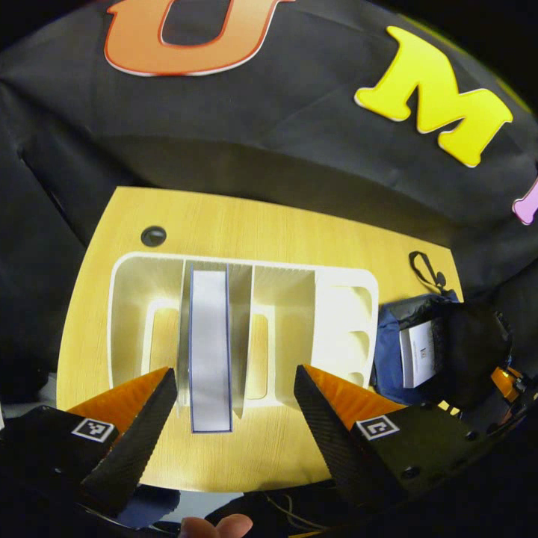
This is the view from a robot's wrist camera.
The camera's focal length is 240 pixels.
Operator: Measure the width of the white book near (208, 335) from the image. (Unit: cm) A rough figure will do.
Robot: about 3 cm
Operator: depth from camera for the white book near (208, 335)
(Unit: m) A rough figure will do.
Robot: about 0.18 m
